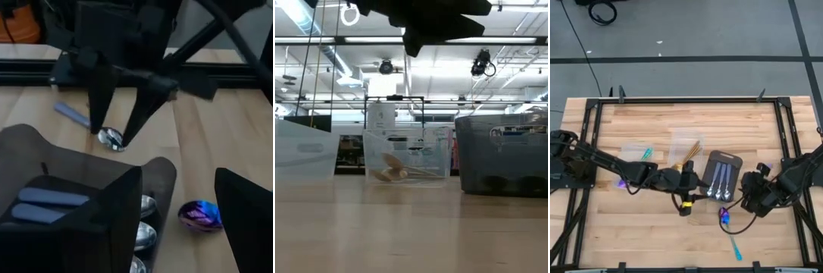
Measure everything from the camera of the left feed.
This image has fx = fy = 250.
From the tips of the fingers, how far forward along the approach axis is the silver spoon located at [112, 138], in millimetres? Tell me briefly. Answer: Still 253 mm.
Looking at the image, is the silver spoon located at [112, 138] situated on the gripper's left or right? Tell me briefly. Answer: Left, that's it.
